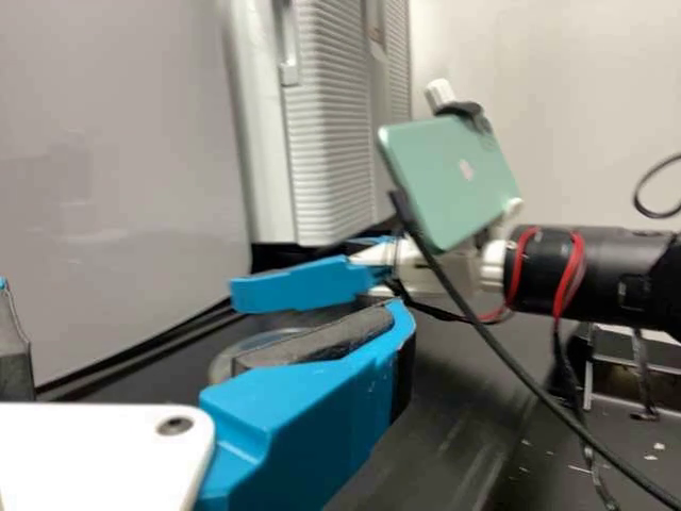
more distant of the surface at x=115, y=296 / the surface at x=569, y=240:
The surface at x=115, y=296
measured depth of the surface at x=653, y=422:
321mm
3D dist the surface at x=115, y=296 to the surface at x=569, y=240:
304mm
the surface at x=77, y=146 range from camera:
322mm
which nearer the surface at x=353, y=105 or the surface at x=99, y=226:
The surface at x=99, y=226
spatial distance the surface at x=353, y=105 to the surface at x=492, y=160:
226mm
